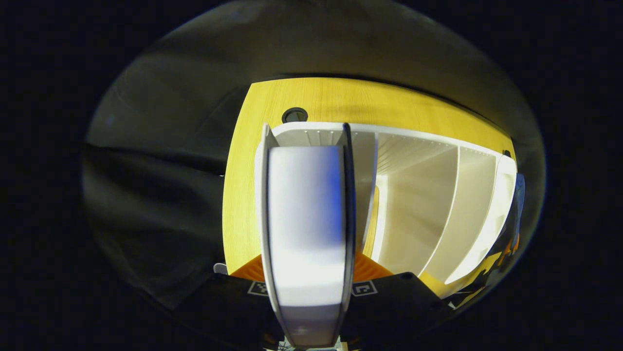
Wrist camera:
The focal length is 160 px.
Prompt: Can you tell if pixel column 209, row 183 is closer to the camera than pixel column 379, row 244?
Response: No

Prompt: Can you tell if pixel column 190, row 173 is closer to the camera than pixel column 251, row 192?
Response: No

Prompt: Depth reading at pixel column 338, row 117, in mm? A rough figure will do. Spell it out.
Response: Two hundred ninety-eight millimetres

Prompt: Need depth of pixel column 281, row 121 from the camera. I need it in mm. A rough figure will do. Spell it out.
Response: Three hundred eight millimetres

